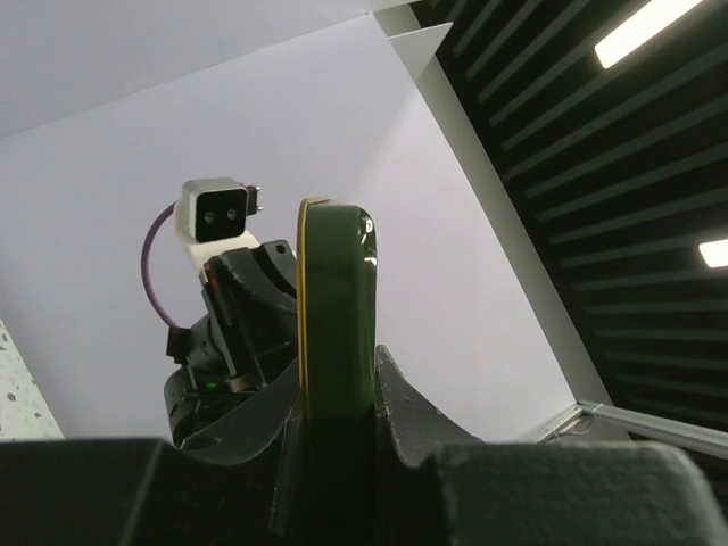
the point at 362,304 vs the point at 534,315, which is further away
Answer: point at 534,315
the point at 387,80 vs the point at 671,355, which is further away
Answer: point at 671,355
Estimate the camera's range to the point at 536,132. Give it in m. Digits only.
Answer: 2.52
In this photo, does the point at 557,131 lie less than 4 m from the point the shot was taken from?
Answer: yes
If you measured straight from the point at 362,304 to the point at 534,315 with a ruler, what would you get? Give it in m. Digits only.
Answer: 0.99
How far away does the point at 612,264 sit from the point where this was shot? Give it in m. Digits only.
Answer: 2.53
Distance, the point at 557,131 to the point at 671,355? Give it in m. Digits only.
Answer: 1.41
